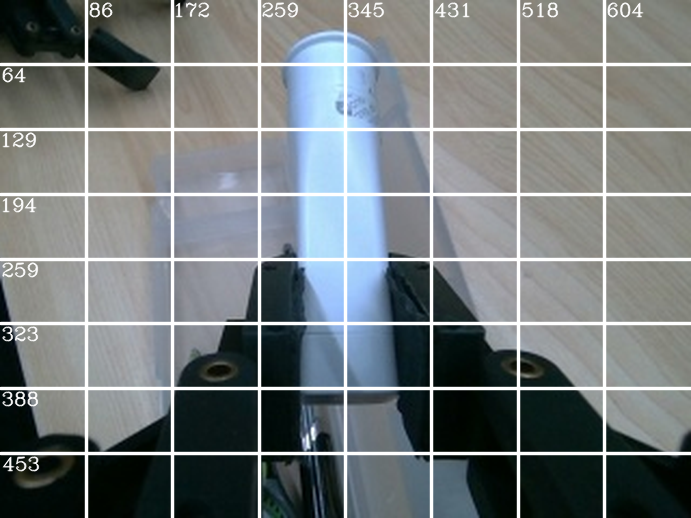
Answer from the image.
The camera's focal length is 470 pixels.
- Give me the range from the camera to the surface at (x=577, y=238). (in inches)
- Approximately 9.7 in.
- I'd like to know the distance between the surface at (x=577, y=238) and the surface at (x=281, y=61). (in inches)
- They're about 8.0 in apart.
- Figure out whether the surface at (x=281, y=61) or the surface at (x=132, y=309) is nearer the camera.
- The closer one is the surface at (x=132, y=309).
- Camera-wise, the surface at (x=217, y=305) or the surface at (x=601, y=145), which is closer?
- The surface at (x=217, y=305).
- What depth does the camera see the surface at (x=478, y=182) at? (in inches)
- The depth is 10.2 in.
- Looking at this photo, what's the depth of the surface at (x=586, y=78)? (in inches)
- Close to 11.8 in.
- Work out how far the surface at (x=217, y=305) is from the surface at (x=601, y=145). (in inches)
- That's roughly 9.0 in.
